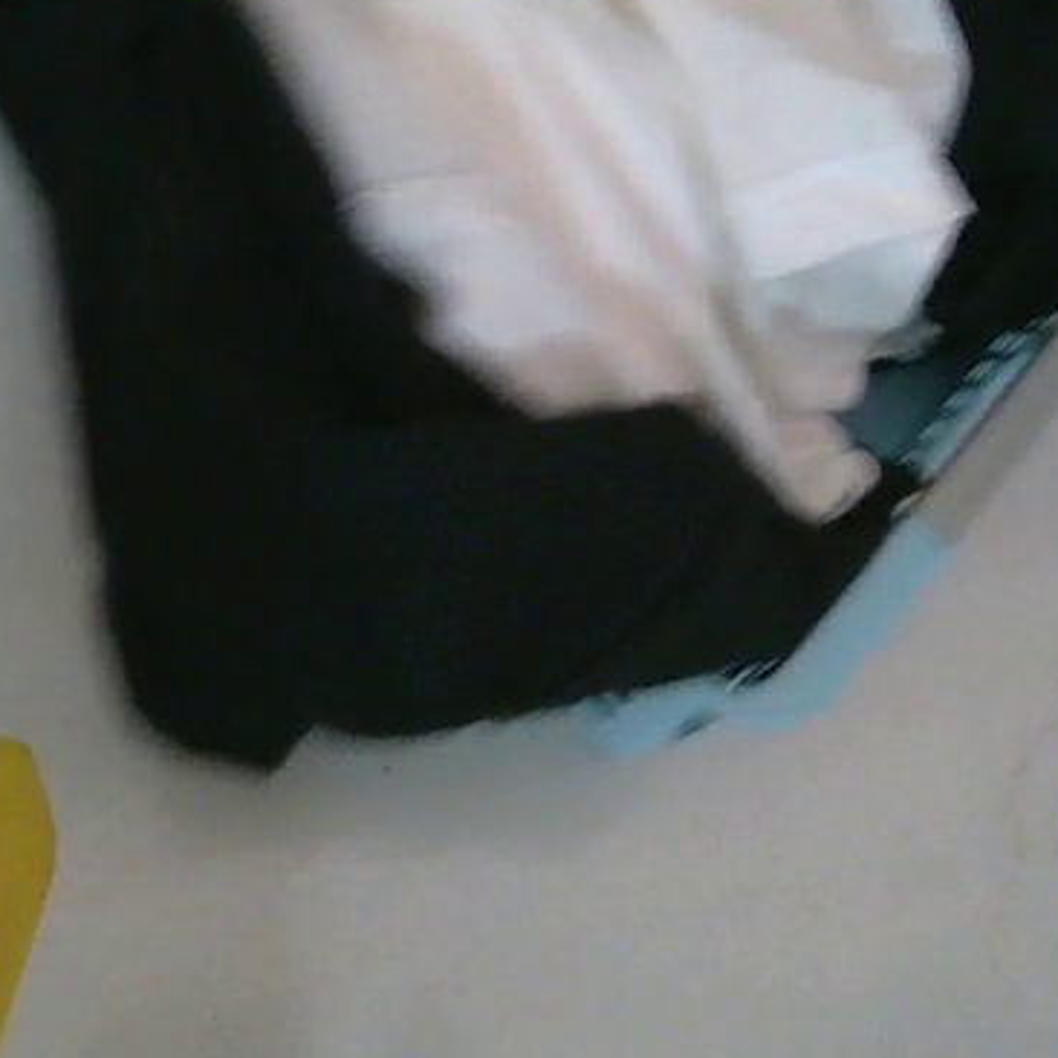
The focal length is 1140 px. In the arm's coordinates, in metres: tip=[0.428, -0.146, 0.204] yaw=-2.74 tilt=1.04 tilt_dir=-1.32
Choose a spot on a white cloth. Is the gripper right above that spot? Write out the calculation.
White cloth: pixel (620, 62)
Going straight down, the gripper lands at: (363, 981)
Offset right in the picture ≈ 0.028 m
Offset up in the picture ≈ 0.152 m
Picture right, in the arm's axes = (cos(yaw), sin(yaw)) = (cos(-2.74), sin(-2.74)) = (-0.920, -0.391)
Picture up, in the arm's axes = (-sin(yaw), cos(yaw)) = (0.391, -0.920)
Move = offset right · picture right + offset up · picture up = 0.028 · (-0.920, -0.391) + 0.152 · (0.391, -0.920) = (0.034, -0.151) m
Goal = tip + move = (0.428, -0.146) + (0.034, -0.151) = (0.462, -0.297) m
Distance to move = √(0.034² + (-0.151)²) = 0.155 m
Lined up (within 0.02 m)? 0.155 ≥ 0.02, so no
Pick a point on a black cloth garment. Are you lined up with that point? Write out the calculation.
Black cloth garment: pixel (345, 544)
Going straight down, the gripper lands at: (363, 981)
Offset right in the picture ≈ -0.016 m
Offset up in the picture ≈ 0.051 m
Picture right, in the arm's axes = (cos(yaw), sin(yaw)) = (cos(-2.74), sin(-2.74)) = (-0.920, -0.391)
Picture up, in the arm's axes = (-sin(yaw), cos(yaw)) = (0.391, -0.920)
Move = offset right · picture right + offset up · picture up = -0.016 · (-0.920, -0.391) + 0.051 · (0.391, -0.920) = (0.035, -0.041) m
Goal = tip + move = (0.428, -0.146) + (0.035, -0.041) = (0.463, -0.187) m
Distance to move = √(0.035² + (-0.041)²) = 0.054 m
Lined up (within 0.02 m)? 0.054 ≥ 0.02, so no
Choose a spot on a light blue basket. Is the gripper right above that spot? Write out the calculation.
Light blue basket: pixel (961, 432)
Going straight down, the gripper lands at: (363, 981)
Offset right in the picture ≈ 0.125 m
Offset up in the picture ≈ 0.109 m
Picture right, in the arm's axes = (cos(yaw), sin(yaw)) = (cos(-2.74), sin(-2.74)) = (-0.920, -0.391)
Picture up, in the arm's axes = (-sin(yaw), cos(yaw)) = (0.391, -0.920)
Move = offset right · picture right + offset up · picture up = 0.125 · (-0.920, -0.391) + 0.109 · (0.391, -0.920) = (-0.072, -0.149) m
Goal = tip + move = (0.428, -0.146) + (-0.072, -0.149) = (0.356, -0.295) m
Distance to move = √((-0.072)² + (-0.149)²) = 0.165 m
Lined up (within 0.02 m)? 0.165 ≥ 0.02, so no
